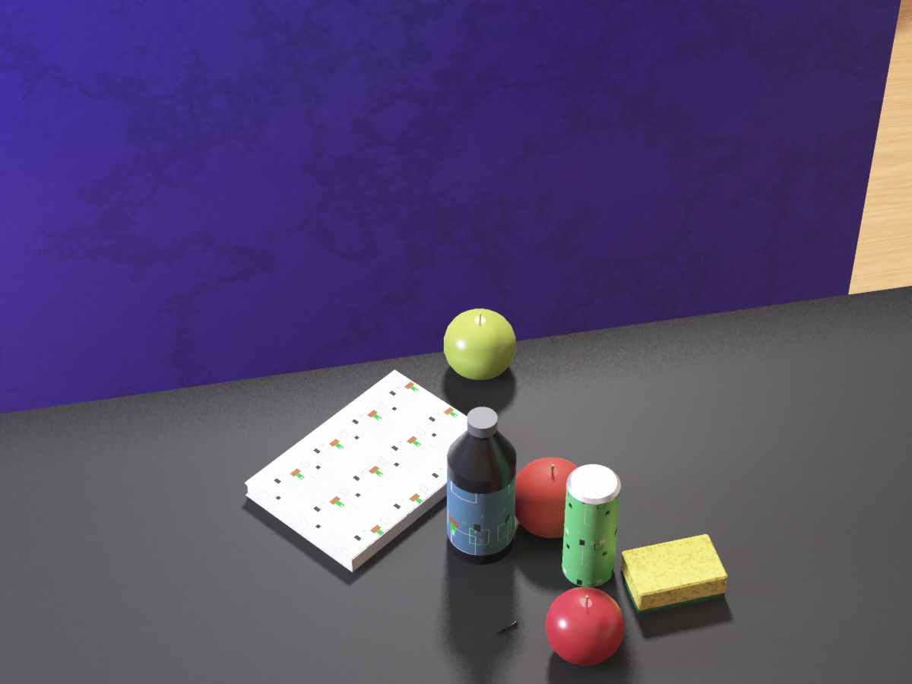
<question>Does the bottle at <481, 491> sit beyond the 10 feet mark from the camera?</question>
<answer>nope</answer>
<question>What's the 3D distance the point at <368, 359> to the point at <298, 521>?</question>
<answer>2.0 feet</answer>
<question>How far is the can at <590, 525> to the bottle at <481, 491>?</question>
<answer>0.4 feet</answer>
